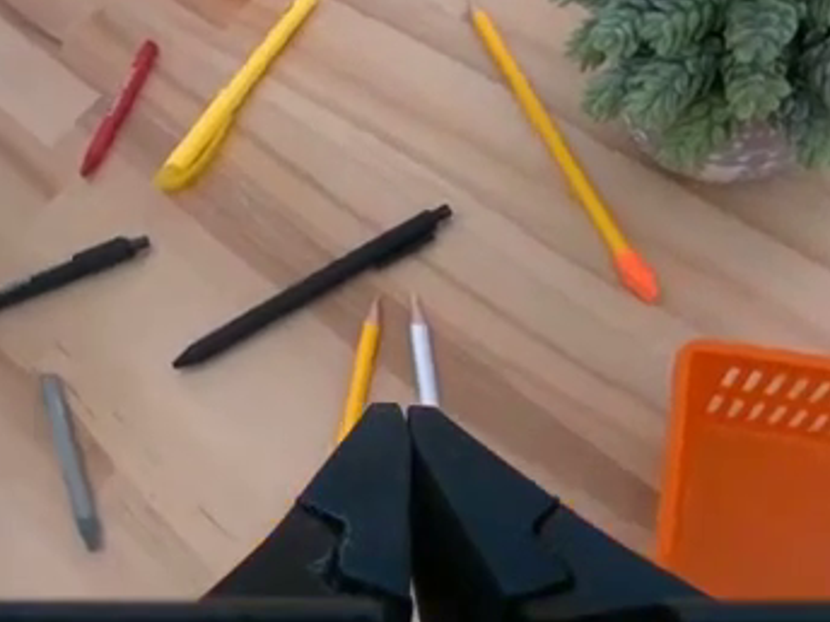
Q: After a pan to centre the red crayon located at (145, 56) that stops halfway, on which side of centre does the red crayon remain, left or right?
A: Left.
Q: If the red crayon were moved farther out on its current side of the gripper, which way would it go in the image, left or right?
A: Left.
